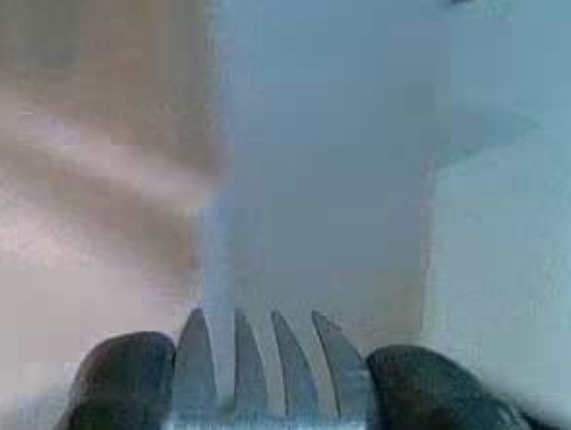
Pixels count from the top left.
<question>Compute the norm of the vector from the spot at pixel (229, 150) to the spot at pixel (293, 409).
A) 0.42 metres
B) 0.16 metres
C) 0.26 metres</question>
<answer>B</answer>
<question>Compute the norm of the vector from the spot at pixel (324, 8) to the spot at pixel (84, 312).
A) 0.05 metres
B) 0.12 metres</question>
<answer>B</answer>
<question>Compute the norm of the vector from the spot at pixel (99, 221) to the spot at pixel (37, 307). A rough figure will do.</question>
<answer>0.04 metres</answer>
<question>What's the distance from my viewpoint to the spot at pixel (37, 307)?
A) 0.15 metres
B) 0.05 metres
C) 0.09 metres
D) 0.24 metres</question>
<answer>D</answer>
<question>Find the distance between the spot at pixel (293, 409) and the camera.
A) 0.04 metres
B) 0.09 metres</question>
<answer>B</answer>
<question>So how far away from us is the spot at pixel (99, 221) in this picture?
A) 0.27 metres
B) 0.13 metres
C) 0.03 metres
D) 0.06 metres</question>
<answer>A</answer>
